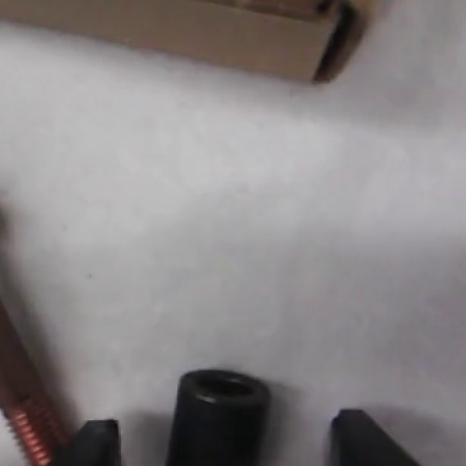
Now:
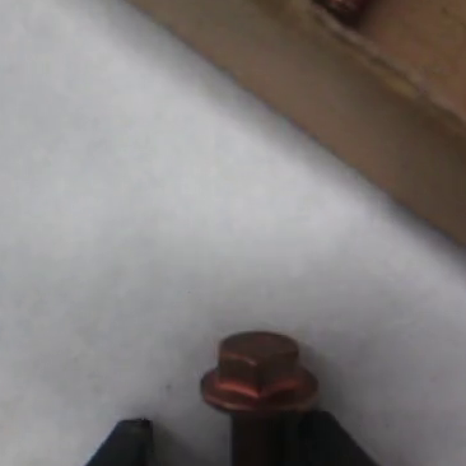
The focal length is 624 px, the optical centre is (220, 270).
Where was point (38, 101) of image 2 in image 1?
out of view
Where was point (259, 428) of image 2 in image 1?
on the gripper
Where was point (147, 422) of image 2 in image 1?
on the gripper
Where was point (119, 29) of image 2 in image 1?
out of view
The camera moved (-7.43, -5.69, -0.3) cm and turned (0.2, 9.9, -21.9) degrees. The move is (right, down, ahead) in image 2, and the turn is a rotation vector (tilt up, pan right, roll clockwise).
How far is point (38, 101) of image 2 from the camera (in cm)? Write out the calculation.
Match in image 1: out of view, so can't triangulate
Depth ≈ 10.4 cm
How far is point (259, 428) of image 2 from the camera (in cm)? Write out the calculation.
Match in image 1: it moves with the camera, so can't triangulate
Depth ≈ 9.6 cm
